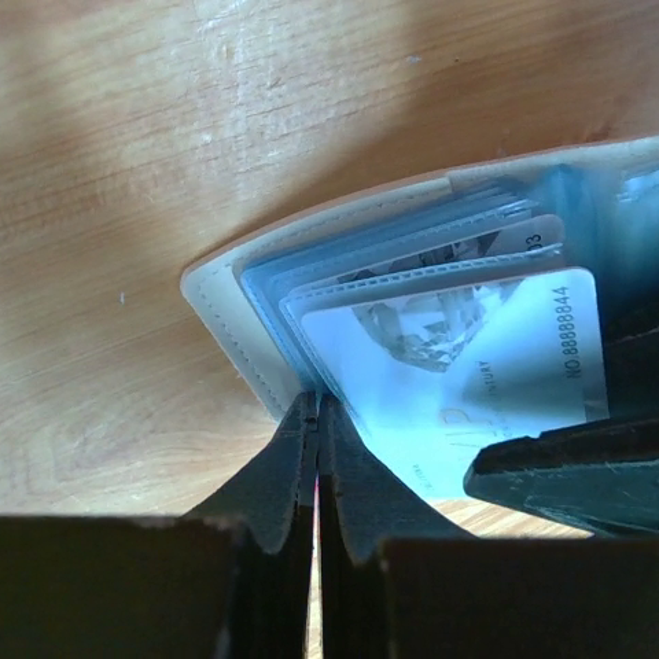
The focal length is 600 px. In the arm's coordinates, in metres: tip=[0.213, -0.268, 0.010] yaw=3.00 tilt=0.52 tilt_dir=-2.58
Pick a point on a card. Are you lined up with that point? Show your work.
Card: at (459, 367)
Going straight down, the gripper lands at: (309, 393)
Offset right in the image ~ 0.018 m
Offset up in the image ~ 0.027 m
Image right, in the arm's axes = (cos(yaw), sin(yaw)) = (cos(3.00), sin(3.00)) = (-0.990, 0.141)
Image up, in the arm's axes = (-sin(yaw), cos(yaw)) = (-0.141, -0.990)
Move = offset right * image right + offset up * image up = 0.018 * (-0.990, 0.141) + 0.027 * (-0.141, -0.990) = (-0.022, -0.024) m
New position = tip + move = (0.213, -0.268) + (-0.022, -0.024) = (0.191, -0.292) m
Distance to move = sqrt((-0.022)**2 + (-0.024)**2) = 0.033 m
Lined up (within 0.02 m)? 0.033 >= 0.02, so no
